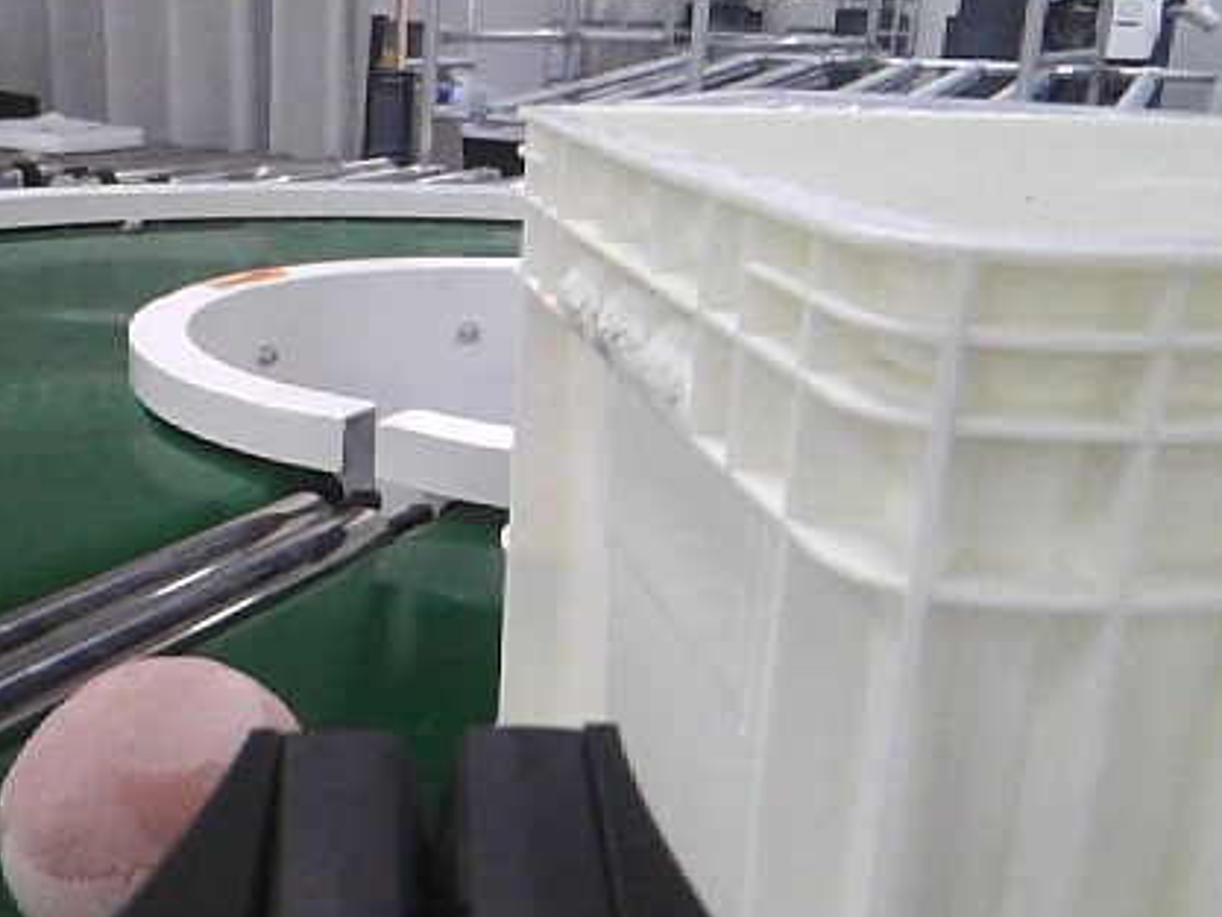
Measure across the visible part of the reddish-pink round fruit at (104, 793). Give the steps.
Actual size ≈ 7.7 cm
Endpoints: (9, 891), (227, 667)
Size in the image = √((227 - 9)² + (891 - 667)²) = 313 px
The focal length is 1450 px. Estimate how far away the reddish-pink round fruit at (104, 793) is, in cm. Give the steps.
Depth = focal length · actual size / size in the image = 1450 · 7.7 / 313 = 35.7 cm
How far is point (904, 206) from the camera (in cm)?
46.1
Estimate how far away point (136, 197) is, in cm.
157.6
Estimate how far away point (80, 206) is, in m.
1.552
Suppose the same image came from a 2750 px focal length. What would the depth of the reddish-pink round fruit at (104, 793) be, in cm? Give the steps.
Depth = focal length · actual size / size in the image = 2750 · 7.7 / 313 = 67.7 cm
